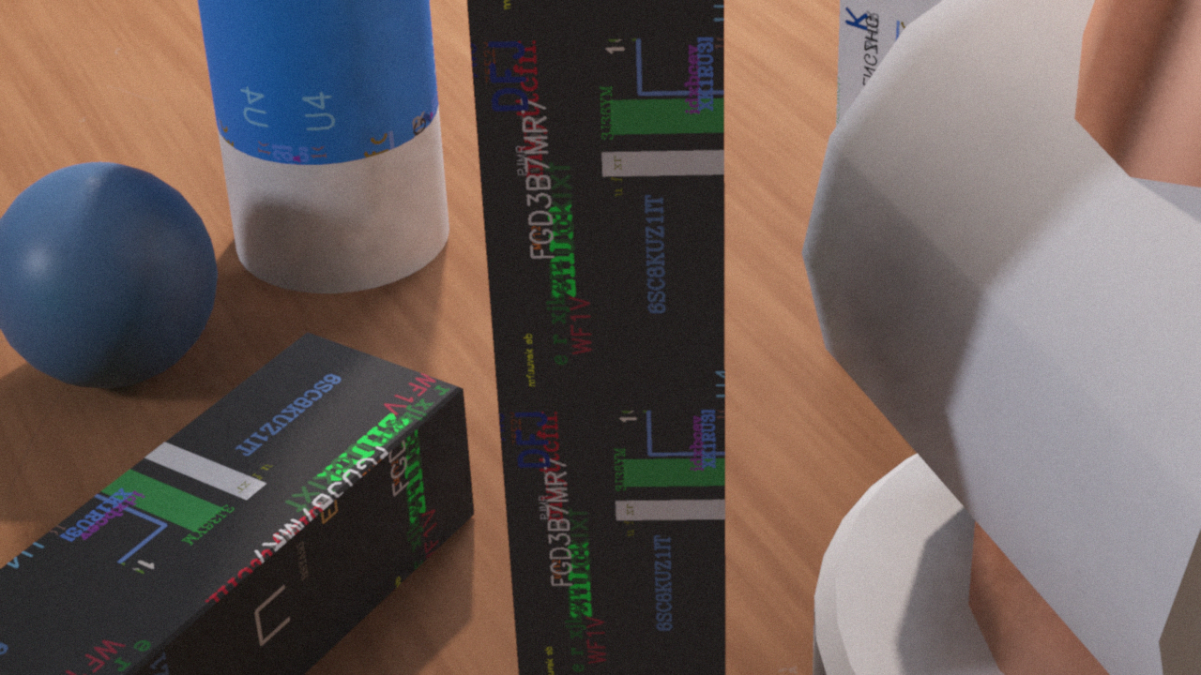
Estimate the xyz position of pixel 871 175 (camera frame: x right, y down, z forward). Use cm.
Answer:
(4.8, -2.9, 38.1)

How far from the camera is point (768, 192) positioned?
613 mm

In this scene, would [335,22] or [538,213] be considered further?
[335,22]

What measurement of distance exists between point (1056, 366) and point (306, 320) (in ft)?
0.911

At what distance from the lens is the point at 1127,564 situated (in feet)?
1.050

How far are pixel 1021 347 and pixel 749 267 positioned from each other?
24.1cm

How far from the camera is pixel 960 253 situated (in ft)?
1.173

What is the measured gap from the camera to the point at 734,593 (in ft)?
1.545

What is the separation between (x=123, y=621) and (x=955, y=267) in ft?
0.575

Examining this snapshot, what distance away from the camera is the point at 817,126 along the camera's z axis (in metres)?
0.645

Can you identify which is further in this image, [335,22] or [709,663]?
[335,22]

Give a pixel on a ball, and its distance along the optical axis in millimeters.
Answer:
[104,275], 508 millimeters

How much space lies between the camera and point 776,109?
0.655 metres

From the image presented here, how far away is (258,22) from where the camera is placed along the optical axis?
534 mm

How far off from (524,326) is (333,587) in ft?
0.419

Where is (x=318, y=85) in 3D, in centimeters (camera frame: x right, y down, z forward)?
(-7.2, -6.4, 54.2)

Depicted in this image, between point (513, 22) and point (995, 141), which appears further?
point (995, 141)

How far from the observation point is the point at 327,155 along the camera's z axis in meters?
0.553
